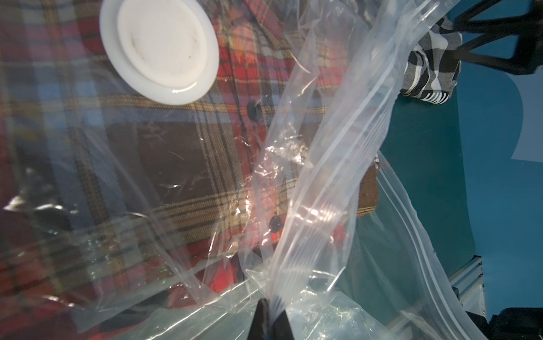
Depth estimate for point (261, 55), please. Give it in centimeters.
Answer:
14.5 cm
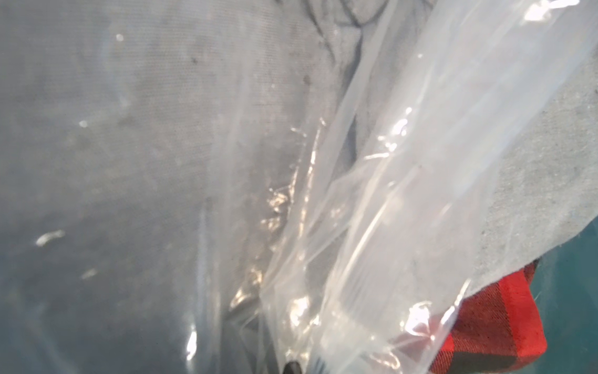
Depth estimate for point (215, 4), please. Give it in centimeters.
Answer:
6.7 cm
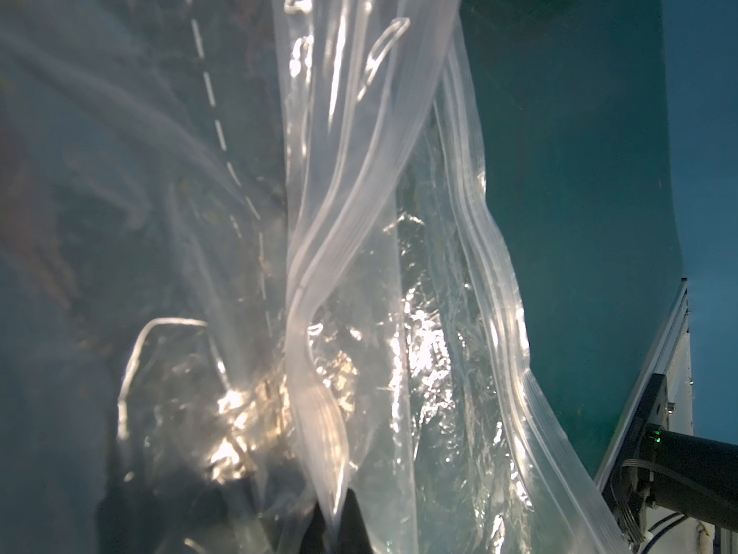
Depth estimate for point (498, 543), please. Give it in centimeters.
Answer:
16.1 cm
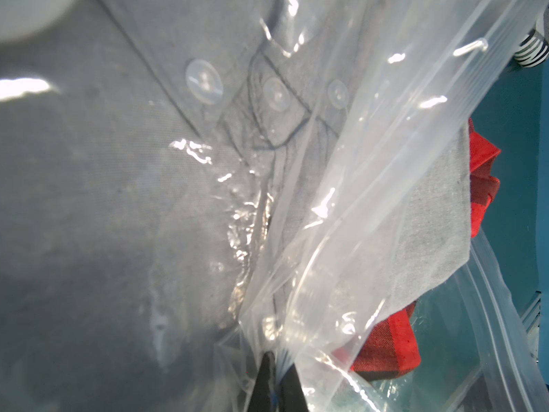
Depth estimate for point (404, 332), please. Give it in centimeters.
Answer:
15.0 cm
